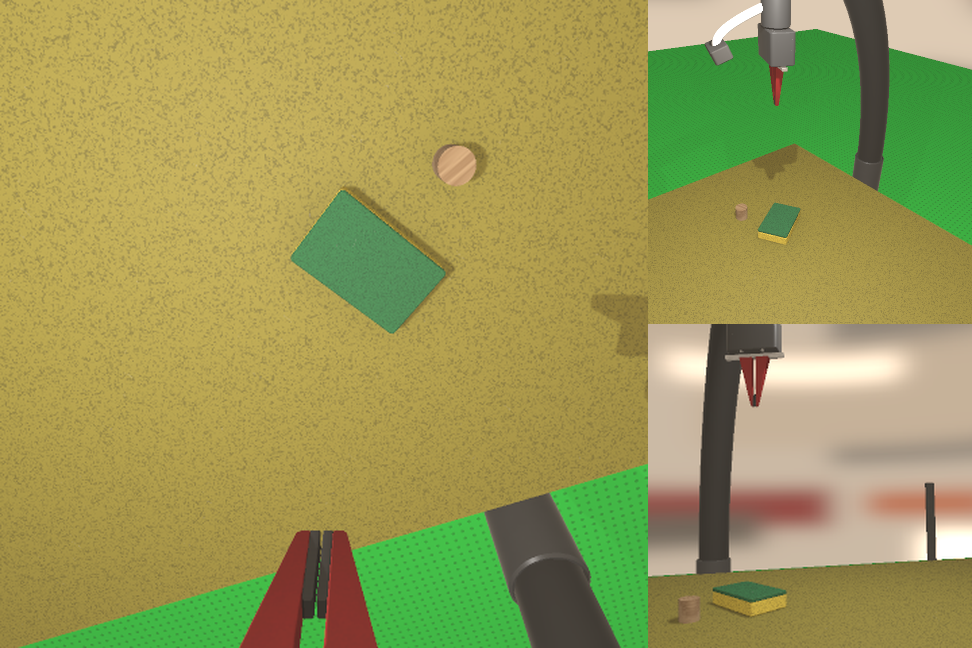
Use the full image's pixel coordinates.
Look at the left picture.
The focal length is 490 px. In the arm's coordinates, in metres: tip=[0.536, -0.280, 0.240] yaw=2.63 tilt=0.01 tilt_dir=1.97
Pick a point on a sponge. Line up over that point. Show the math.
Sponge: at (368, 261)
Going straight down, the gripper lands at: (348, 248)
Error right in the image ≈ 0.015 m
Error up in the image ≈ -0.010 m
Image right, in the arm's axes = (cos(yaw), sin(yaw)) = (cos(2.63), sin(2.63)) = (-0.872, 0.490)
Image up, in the arm's axes = (-sin(yaw), cos(yaw)) = (-0.490, -0.872)
Move = error right * image right + error up * image up = 0.015 * (-0.872, 0.490) + (-0.010) * (-0.490, -0.872) = (-0.008, 0.016) m
Target = tip + move = (0.536, -0.280) + (-0.008, 0.016) = (0.528, -0.264) m
Distance to move = sqrt((-0.008)^2 + 0.016^2) = 0.018 m
Already lined up (within 0.02 m)? 0.018 < 0.02, so yes
